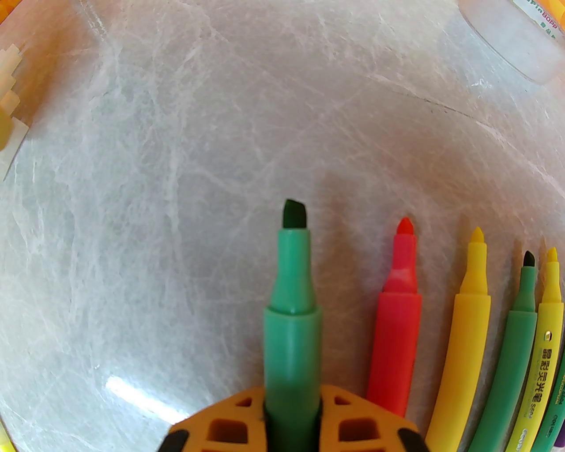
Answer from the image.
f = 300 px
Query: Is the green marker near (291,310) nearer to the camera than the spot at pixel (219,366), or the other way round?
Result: green marker near (291,310)
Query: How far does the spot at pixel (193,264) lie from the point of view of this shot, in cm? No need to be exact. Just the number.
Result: 10
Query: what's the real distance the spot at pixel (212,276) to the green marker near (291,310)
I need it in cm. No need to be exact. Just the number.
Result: 4
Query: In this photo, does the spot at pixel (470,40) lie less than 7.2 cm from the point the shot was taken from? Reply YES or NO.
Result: NO
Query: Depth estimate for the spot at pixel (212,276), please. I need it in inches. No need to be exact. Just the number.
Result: 4
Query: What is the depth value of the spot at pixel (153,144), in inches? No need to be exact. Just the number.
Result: 4
